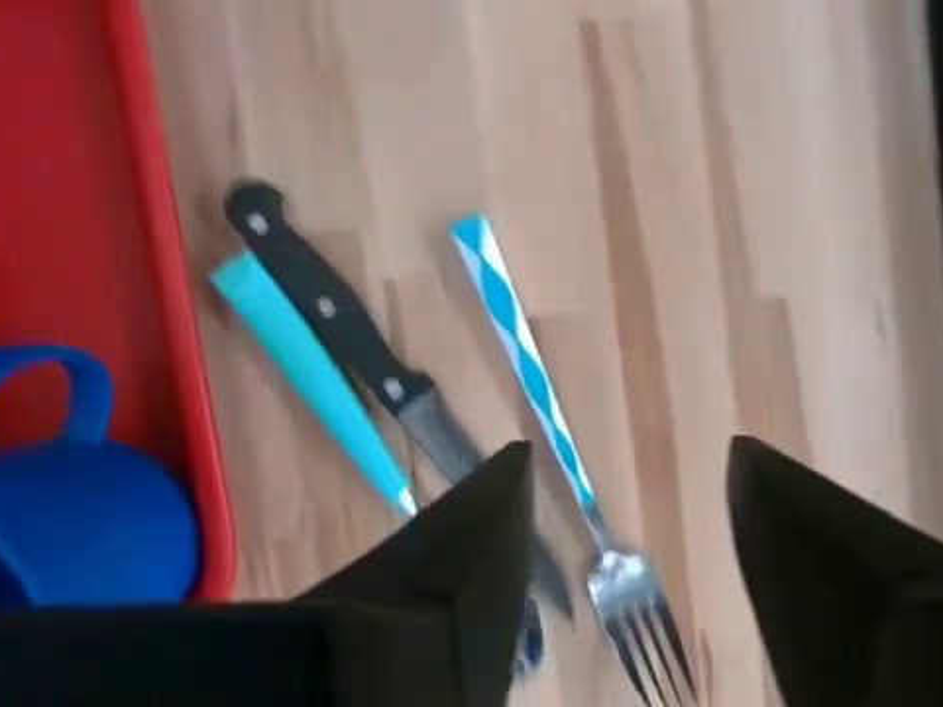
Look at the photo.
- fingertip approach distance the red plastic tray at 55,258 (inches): 5.5
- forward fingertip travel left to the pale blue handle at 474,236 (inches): 5.6
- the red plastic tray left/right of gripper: left
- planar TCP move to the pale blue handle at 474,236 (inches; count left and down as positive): 1.8, -0.5
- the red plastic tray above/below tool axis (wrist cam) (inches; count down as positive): -0.2
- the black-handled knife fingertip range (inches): 6.8
